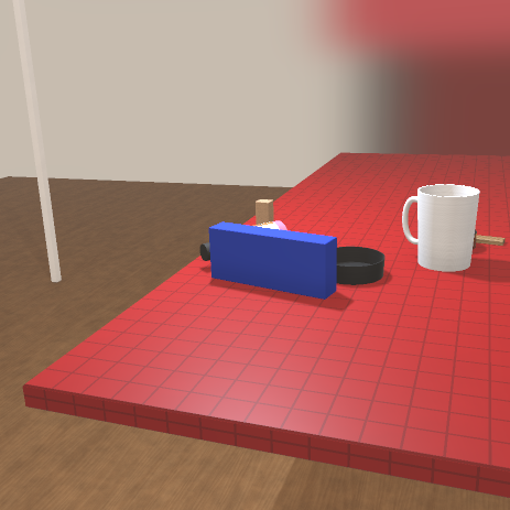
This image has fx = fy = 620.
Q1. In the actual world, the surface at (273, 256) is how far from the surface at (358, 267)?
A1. 133 mm

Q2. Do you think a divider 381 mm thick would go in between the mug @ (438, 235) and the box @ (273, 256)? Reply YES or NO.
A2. NO

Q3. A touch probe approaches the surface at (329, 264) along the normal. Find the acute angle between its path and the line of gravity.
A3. 90°

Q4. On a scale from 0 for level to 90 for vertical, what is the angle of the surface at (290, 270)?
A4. 90°

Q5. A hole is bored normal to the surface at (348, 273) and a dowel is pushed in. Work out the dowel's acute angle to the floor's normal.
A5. 87°

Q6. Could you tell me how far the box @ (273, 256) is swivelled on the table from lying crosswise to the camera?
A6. 32°

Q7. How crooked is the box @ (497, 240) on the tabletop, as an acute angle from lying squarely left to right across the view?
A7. 31°

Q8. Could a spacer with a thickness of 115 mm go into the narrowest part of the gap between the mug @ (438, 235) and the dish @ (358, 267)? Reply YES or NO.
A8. NO

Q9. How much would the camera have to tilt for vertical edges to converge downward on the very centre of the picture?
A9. 72°

